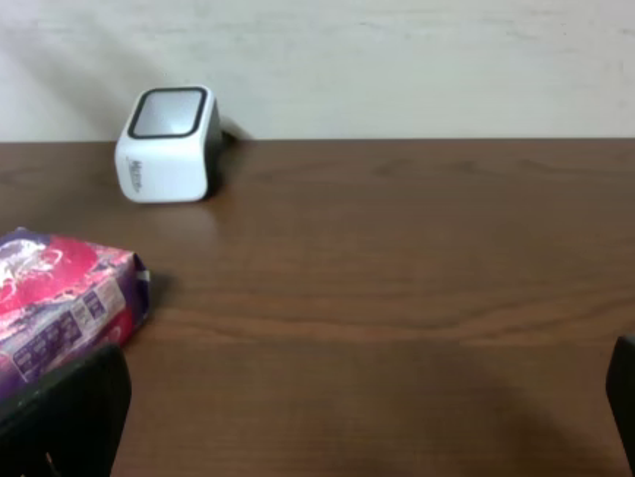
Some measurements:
The TCP must translate sideways to align with the white barcode scanner at pixel 168,147, by 18.8 centimeters to the left.
Ignoring sideways offset, the white barcode scanner at pixel 168,147 is ahead of the fingertips along the gripper's pointing direction by 36.7 centimeters.
